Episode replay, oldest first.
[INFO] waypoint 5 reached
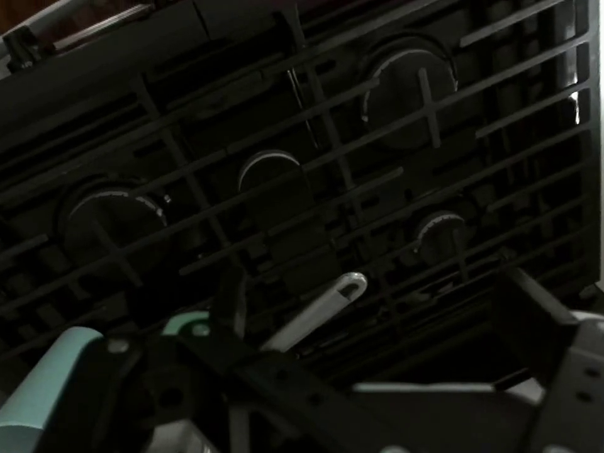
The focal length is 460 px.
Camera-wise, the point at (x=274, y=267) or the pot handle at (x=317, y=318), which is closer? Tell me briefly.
Pretty sure it's the pot handle at (x=317, y=318).

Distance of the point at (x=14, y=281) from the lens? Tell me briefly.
The camera is 18.7 in from the point at (x=14, y=281).

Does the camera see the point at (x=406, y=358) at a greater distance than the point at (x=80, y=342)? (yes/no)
yes

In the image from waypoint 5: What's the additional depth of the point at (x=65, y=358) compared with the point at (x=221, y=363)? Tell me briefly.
Approximately 13.5 in.

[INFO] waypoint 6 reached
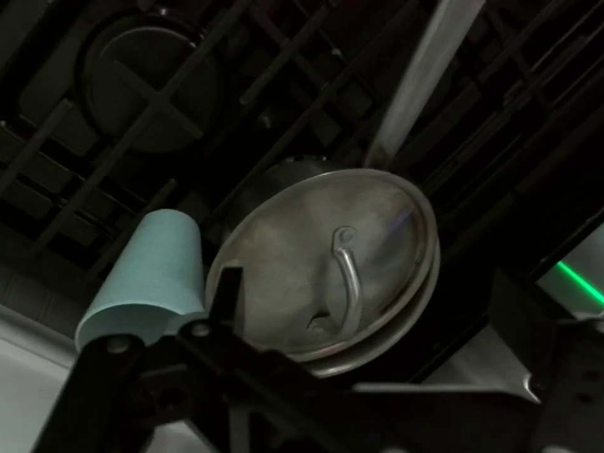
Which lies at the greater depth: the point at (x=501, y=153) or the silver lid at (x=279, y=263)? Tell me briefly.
The point at (x=501, y=153) is farther.

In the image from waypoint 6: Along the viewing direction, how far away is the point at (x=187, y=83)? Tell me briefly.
It's about 14.9 in away.

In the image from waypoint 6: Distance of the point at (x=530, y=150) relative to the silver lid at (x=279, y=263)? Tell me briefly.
approx 13.0 in

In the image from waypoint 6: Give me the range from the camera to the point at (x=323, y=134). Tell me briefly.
Close to 17.2 in.

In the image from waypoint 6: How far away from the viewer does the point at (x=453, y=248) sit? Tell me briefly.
It's 20.9 in away.

